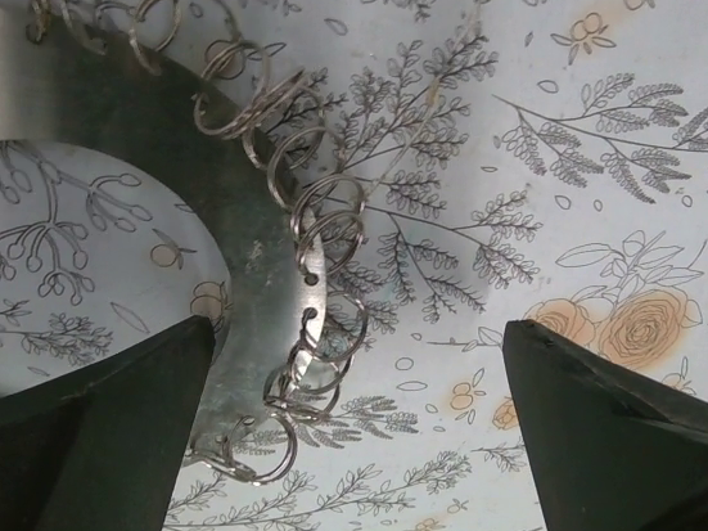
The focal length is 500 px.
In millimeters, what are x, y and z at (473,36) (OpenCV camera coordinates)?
(31, -59, 127)

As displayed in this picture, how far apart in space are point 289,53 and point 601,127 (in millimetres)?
93

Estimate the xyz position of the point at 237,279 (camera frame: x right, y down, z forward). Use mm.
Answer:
(-34, 4, 145)

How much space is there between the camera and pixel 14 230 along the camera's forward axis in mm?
128

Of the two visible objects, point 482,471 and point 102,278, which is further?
point 482,471

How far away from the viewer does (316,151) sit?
133 millimetres

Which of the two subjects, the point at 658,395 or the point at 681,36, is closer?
the point at 658,395

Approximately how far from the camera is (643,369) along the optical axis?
0.20 metres

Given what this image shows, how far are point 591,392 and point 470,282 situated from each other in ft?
0.23

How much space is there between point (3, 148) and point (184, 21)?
5.3cm

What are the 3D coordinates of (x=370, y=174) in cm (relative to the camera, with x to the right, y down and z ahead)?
(0.5, -2.5, 13.9)

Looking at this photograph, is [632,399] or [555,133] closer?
[632,399]

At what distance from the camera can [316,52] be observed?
12.2 cm

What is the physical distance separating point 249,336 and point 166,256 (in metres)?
0.03

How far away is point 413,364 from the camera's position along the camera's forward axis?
0.573 ft

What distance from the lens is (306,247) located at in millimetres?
144

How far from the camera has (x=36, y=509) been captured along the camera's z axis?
7.3cm

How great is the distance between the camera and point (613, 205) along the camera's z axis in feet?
0.52

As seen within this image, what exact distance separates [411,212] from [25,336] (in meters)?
0.12

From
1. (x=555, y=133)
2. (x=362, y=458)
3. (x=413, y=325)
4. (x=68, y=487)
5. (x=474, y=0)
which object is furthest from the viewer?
(x=362, y=458)

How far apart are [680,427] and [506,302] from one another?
0.10 m

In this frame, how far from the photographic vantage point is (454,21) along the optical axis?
0.408 ft

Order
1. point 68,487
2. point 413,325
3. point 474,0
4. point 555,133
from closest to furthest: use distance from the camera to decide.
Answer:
1. point 68,487
2. point 474,0
3. point 555,133
4. point 413,325
